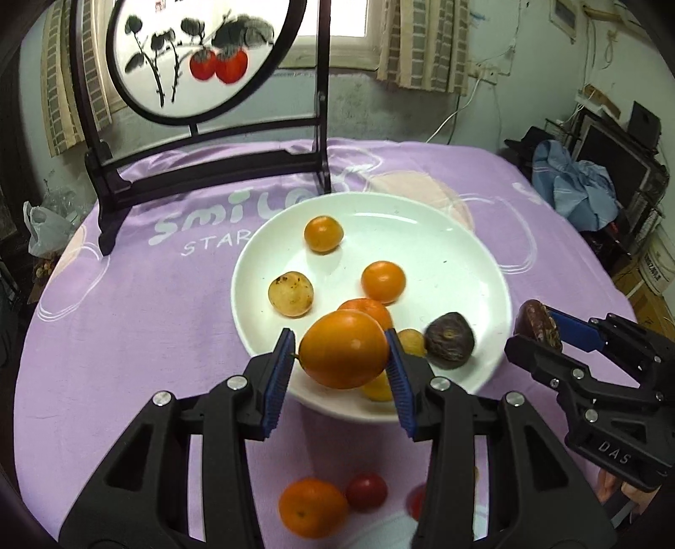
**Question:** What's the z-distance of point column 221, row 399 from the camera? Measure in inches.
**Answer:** 2.6 in.

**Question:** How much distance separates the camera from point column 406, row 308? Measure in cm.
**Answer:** 22.8 cm.

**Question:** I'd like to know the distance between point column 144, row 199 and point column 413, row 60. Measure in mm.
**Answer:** 744 mm.

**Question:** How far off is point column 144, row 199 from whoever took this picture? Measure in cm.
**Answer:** 30.3 cm.

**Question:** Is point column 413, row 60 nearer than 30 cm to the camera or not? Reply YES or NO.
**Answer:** NO.

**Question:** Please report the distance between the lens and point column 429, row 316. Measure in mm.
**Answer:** 223 mm.

